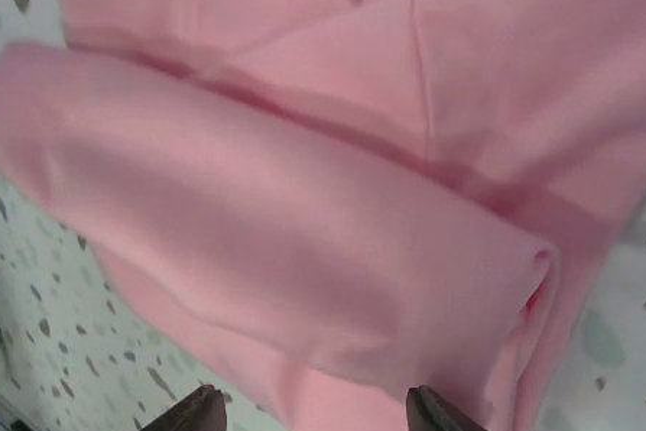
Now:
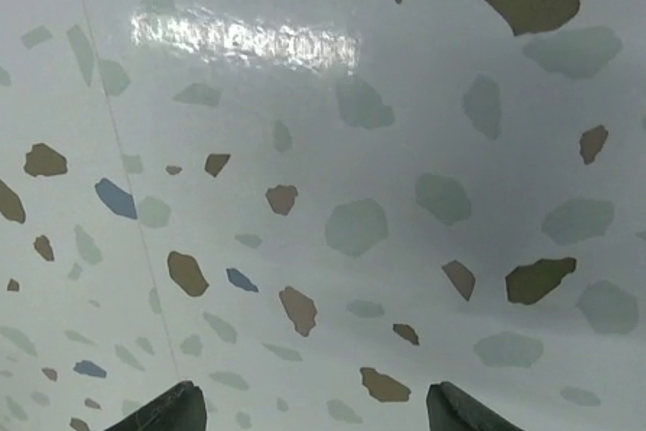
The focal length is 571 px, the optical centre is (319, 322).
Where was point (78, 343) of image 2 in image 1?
out of view
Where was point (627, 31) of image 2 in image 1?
out of view
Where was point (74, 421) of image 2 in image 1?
out of view
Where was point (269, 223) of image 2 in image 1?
out of view
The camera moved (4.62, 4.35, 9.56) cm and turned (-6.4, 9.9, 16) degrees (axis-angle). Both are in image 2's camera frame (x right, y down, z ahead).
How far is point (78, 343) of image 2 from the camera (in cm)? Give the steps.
In image 1: out of view, so can't triangulate
Depth ≈ 24.8 cm
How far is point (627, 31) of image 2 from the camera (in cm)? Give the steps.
In image 1: out of view, so can't triangulate
Depth ≈ 10.6 cm
